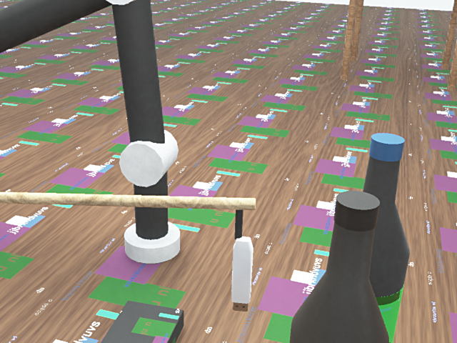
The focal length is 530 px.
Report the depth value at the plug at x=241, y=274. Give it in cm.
28.1

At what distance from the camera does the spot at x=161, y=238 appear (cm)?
83.2

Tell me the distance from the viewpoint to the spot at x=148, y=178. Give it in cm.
77.2

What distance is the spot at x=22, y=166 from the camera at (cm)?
116.0

